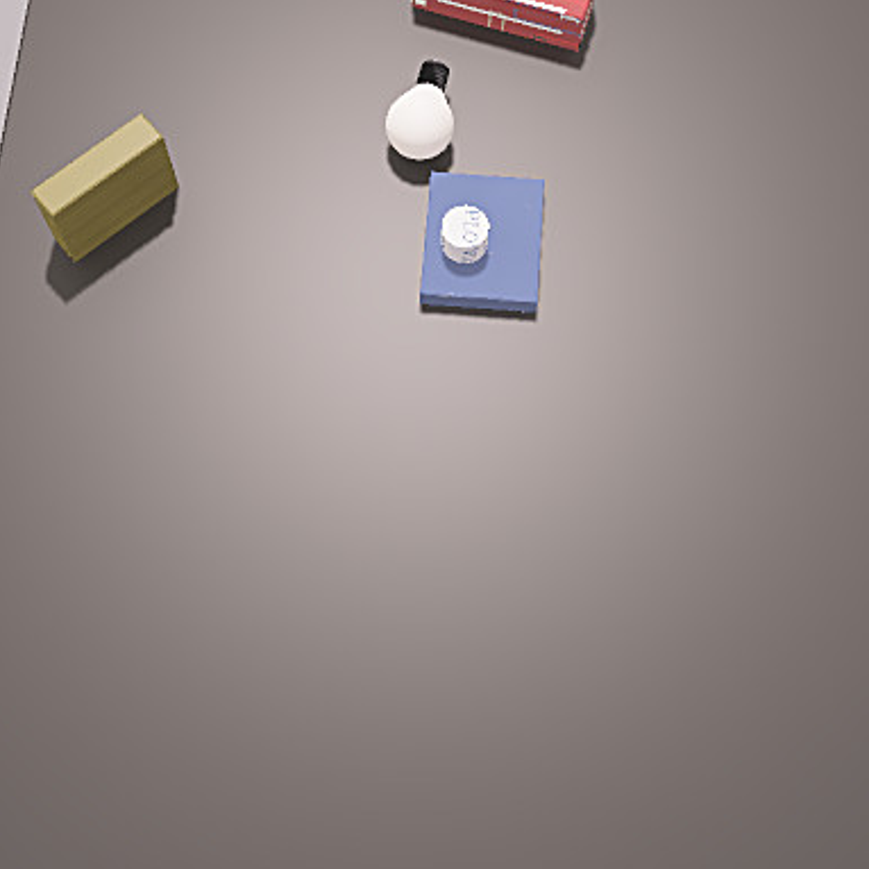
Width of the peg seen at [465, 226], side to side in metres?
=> 0.021
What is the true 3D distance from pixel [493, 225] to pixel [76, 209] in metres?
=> 0.186
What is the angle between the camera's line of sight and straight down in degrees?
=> 19
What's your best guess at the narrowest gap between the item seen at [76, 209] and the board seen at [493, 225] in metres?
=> 0.117
